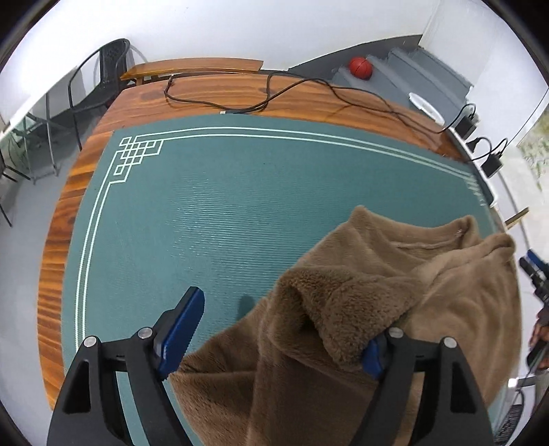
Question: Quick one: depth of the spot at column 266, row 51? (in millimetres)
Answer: 1183 mm

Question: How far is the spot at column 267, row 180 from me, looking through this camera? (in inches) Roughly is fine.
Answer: 9 in

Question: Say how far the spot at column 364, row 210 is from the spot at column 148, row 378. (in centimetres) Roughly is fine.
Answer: 22 cm

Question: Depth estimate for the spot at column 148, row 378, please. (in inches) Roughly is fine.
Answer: 2 in

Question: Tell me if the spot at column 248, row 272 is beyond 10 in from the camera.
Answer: no

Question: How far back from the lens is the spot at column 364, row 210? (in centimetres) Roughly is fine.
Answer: 20 cm

